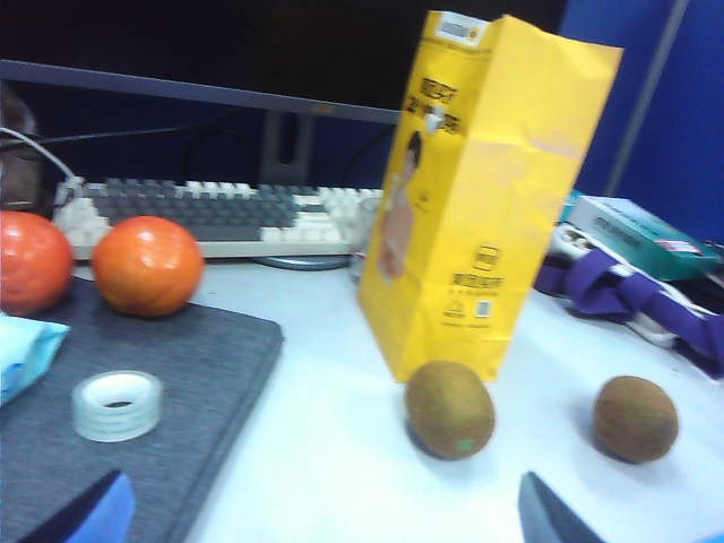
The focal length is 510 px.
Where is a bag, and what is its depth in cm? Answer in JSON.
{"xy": [487, 191], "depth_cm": 36.7}
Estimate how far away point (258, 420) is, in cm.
35.9
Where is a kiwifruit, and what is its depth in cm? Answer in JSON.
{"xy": [634, 417], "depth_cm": 37.0}
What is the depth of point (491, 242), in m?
0.39
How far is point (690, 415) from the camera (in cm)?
46.1
